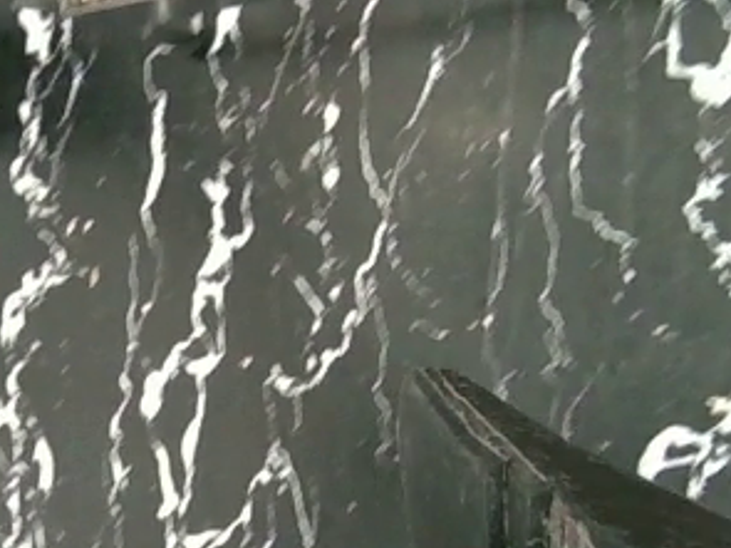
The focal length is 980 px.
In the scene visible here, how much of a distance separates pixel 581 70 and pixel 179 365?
20.0 centimetres

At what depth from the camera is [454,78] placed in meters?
0.331

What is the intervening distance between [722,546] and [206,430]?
332 mm

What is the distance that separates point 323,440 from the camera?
0.365 m

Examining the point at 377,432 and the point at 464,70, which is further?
the point at 377,432

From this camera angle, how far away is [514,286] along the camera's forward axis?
1.055 feet

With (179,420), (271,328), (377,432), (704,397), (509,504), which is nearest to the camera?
(509,504)

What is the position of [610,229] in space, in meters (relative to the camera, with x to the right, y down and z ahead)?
(0.072, -0.013, 0.304)

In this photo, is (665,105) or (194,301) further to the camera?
(194,301)

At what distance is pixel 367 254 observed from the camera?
35.2 cm

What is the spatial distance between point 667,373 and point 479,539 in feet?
0.644

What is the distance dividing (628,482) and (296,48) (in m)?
0.291

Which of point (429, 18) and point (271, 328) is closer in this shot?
point (429, 18)

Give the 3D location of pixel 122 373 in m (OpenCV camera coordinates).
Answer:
(-0.109, 0.044, 0.427)

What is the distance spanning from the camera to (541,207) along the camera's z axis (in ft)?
1.035

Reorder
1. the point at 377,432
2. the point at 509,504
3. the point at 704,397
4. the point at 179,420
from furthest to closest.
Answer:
the point at 179,420 > the point at 377,432 > the point at 704,397 > the point at 509,504

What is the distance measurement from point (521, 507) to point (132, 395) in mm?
347

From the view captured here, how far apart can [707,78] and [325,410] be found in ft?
0.557

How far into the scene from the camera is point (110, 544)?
0.435m

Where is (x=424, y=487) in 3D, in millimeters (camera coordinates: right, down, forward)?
(8, 30, 139)

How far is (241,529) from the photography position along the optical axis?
38.9 centimetres

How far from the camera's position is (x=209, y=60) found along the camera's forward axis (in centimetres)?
39.3

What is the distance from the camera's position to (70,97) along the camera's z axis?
1.452 ft
